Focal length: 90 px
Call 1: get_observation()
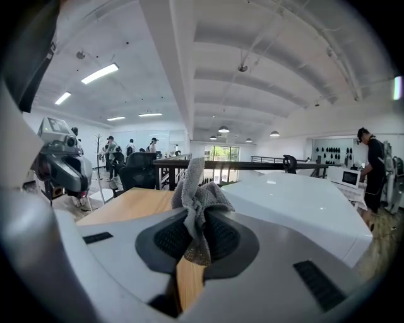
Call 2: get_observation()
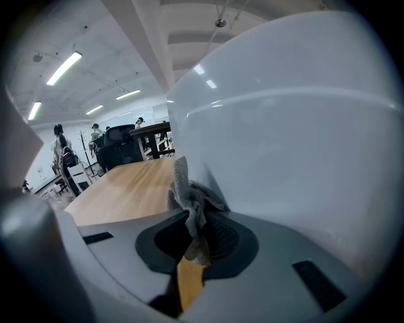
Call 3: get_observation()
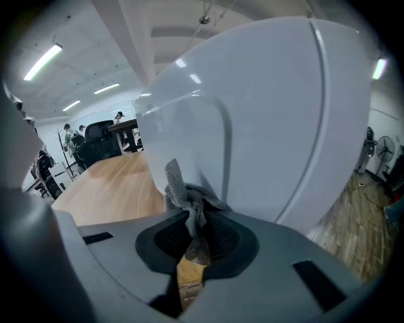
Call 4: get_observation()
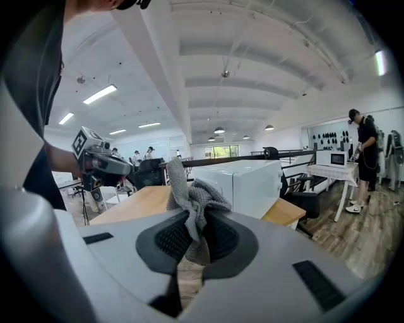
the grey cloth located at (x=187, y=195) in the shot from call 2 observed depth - 0.3 feet
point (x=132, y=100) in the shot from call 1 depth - 12.3 feet
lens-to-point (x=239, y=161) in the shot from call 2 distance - 0.2 feet
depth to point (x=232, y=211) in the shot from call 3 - 0.3 feet
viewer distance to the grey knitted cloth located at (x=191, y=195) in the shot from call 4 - 0.3 feet
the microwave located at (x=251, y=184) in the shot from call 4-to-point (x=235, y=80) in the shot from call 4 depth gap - 8.4 feet
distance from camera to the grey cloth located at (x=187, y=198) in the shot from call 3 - 0.3 feet
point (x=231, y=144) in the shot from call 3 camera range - 0.2 feet
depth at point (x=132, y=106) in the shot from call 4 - 12.1 feet
